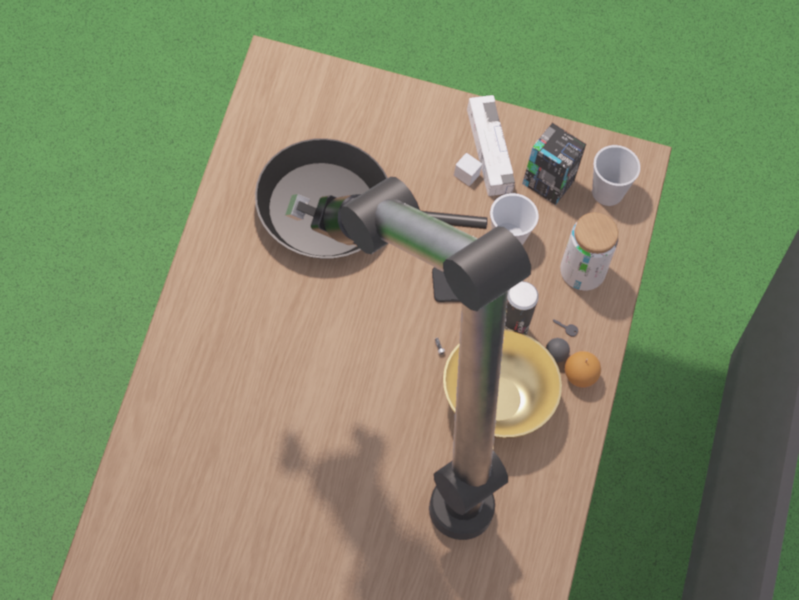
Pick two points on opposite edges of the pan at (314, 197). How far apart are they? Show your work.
Physical size ≈ 21.9 cm
Endpoints: (294, 251), (337, 140)
Size in the image = √((337 - 294)² + (251 - 140)²) = 119 px
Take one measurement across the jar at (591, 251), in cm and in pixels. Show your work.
Physical size ≈ 7.7 cm
Endpoints: (567, 244), (611, 258)
Size in the image = √((611 - 567)² + (258 - 244)²) = 46 px
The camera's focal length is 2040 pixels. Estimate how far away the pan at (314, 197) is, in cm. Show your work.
Depth = focal length × physical size / size in the image = 2040 × 21.9 / 119 = 375.4 cm
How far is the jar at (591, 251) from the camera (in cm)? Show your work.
Depth = focal length × physical size / size in the image = 2040 × 7.7 / 46 = 341.5 cm
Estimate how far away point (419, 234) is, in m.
2.817
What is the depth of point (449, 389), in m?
3.391
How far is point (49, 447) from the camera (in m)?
4.093
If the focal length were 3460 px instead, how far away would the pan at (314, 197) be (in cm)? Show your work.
Depth = focal length × physical size / size in the image = 3460 × 21.9 / 119 = 636.8 cm
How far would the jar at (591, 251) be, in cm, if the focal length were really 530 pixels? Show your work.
Depth = focal length × physical size / size in the image = 530 × 7.7 / 46 = 88.7 cm
